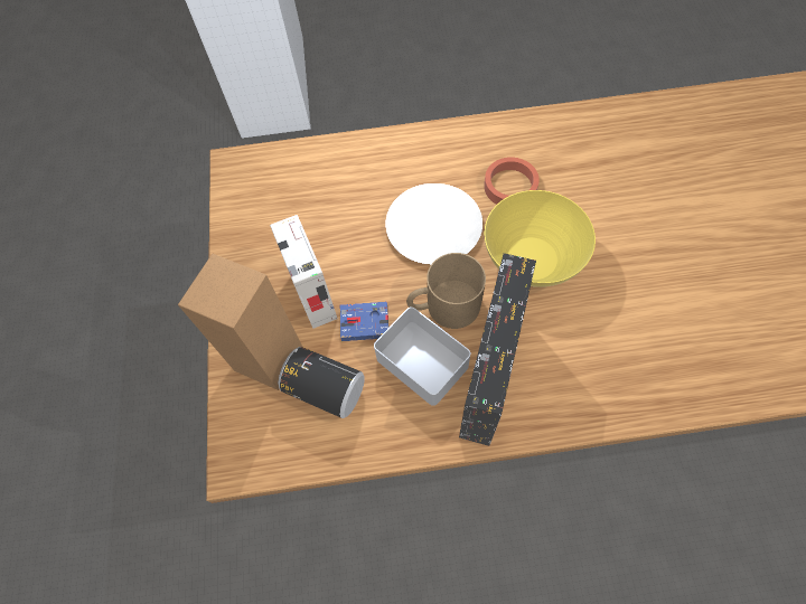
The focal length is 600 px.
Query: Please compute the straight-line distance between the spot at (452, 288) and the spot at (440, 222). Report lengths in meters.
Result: 0.135 meters.
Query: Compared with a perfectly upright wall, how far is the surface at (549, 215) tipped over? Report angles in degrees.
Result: 33°.
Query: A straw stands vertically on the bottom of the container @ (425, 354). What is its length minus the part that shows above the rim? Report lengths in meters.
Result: 0.053 meters.
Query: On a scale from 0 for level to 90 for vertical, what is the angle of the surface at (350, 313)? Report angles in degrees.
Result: 2°.
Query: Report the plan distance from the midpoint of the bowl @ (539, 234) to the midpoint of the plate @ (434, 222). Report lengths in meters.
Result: 0.179 meters.
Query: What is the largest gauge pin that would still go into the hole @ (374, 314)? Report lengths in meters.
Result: 0.015 meters.
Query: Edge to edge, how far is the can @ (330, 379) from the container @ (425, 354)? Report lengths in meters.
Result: 0.037 meters.
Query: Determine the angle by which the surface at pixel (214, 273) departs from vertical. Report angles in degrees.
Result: 90°.
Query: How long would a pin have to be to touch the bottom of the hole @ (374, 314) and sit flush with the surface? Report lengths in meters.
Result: 0.005 meters.
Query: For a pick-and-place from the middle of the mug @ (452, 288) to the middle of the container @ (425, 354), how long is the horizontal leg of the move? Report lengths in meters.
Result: 0.113 meters.
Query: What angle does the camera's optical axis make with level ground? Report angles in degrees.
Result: 64°.
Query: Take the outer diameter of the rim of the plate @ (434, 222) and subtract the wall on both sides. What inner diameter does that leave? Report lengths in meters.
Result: 0.166 meters.
